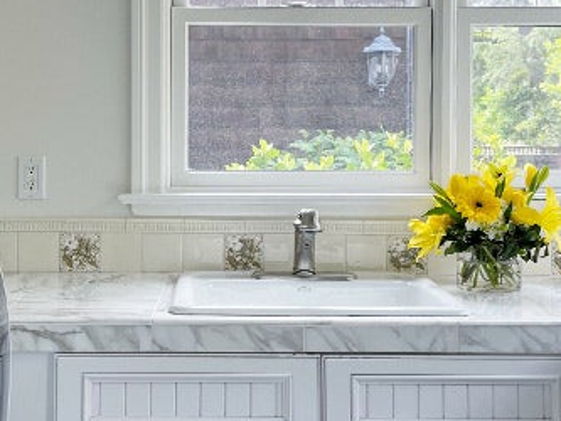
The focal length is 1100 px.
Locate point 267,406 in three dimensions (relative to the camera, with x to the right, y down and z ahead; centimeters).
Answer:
(-2, 35, 195)

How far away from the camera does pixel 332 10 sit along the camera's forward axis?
268 cm

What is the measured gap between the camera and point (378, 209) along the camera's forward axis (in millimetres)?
2638

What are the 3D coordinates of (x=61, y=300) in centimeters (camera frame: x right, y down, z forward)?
(-43, 18, 216)

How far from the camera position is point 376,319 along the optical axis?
1.97 m

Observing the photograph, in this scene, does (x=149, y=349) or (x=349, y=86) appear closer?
(x=149, y=349)

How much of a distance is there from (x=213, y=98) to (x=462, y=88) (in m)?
0.60

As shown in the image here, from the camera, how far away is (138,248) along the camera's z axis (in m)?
2.64

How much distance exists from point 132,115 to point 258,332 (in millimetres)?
871

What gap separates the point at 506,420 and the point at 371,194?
80cm

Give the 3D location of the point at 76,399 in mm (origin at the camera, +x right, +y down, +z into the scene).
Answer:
(-362, 337, 1926)

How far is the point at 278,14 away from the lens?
2.67 metres

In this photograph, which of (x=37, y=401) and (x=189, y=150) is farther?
(x=189, y=150)

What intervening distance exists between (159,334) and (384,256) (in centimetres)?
87

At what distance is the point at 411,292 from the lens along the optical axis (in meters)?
2.45

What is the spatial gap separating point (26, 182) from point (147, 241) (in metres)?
0.32

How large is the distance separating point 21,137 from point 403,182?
93 centimetres

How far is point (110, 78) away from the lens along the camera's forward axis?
2627 mm

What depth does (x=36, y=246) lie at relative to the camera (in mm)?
2628

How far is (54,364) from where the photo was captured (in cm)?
193

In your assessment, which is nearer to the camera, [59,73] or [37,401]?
[37,401]
